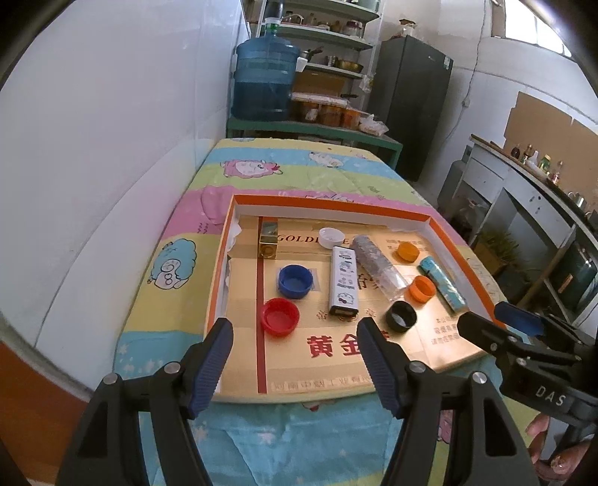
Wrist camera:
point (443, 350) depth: 0.181 m.
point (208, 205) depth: 0.301 m.
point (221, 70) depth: 0.478 m.
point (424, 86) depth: 1.329 m.
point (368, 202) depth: 0.375 m.
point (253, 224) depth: 0.278 m.
